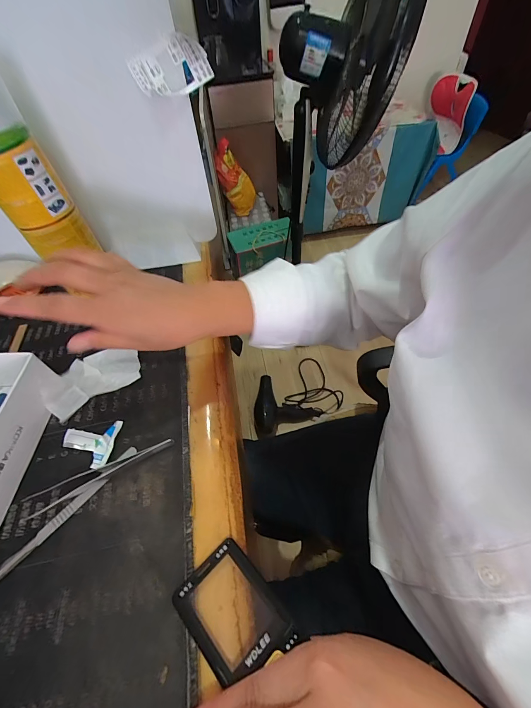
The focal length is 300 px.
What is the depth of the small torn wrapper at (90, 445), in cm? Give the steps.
Edges: (62, 446), (123, 422)
True size ~ 6.2 cm
Size in pixels = sqrt((123 - 62)**2 + (446 - 422)**2) = 66 px
Distance = focal length * true size / size in pixels = 300 * 6.2 / 66 = 28.2 cm
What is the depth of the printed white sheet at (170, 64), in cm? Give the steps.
Edges: (140, 89), (203, 49)
True size ~ 7.7 cm
Size in pixels = sqrt((203 - 140)**2 + (89 - 49)**2) = 75 px
Distance = focal length * true size / size in pixels = 300 * 7.7 / 75 = 30.8 cm
